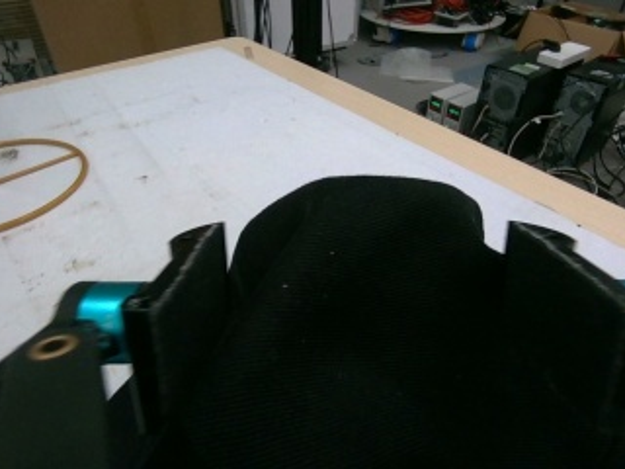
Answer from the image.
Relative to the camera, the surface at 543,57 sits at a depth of 57.3 in.
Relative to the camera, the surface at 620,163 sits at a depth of 64.7 in.
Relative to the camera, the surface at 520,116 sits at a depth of 58.2 in.
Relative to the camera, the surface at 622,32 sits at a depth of 77.5 in.
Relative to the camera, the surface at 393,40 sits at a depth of 110.4 in.
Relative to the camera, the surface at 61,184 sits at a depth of 15.4 in.
